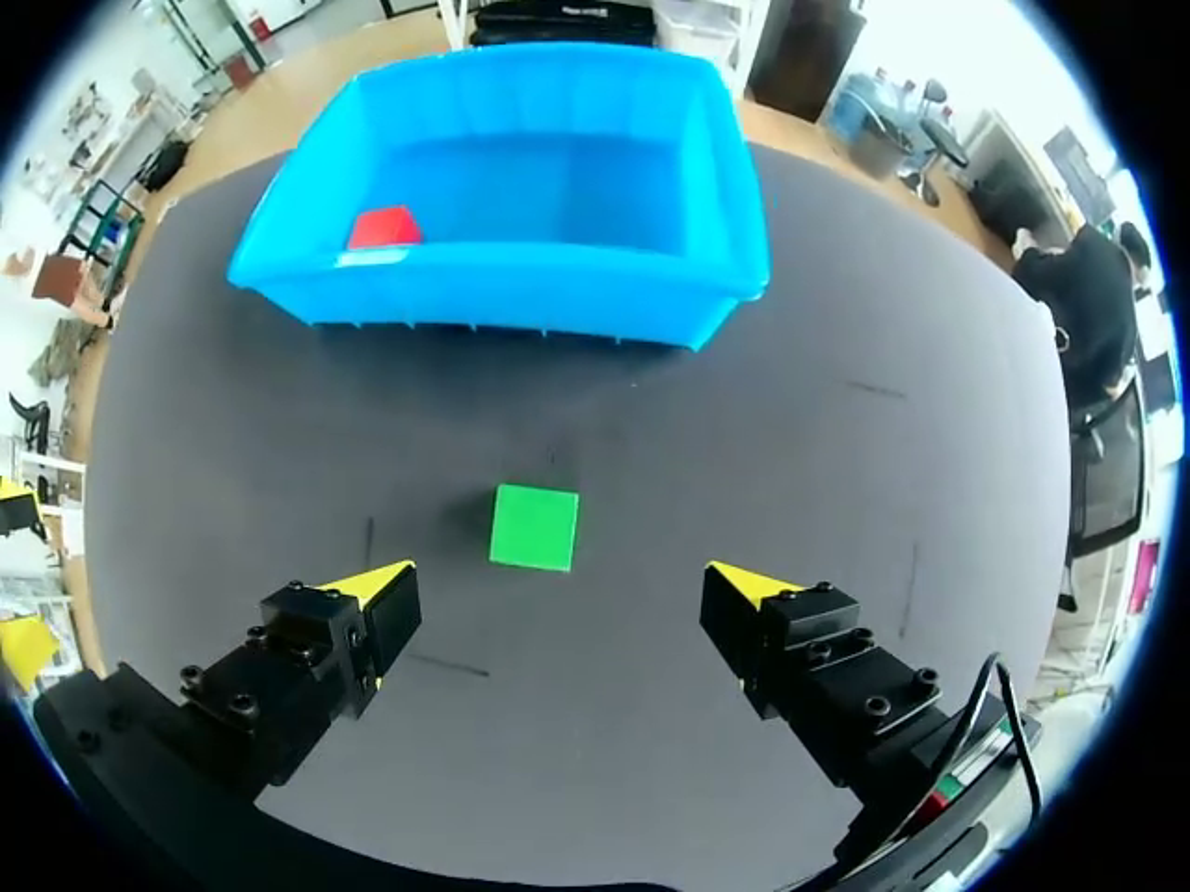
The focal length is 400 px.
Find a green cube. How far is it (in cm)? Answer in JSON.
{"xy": [532, 524], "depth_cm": 14.0}
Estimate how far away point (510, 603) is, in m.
0.162
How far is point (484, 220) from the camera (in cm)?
19.4
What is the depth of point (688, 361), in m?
0.178
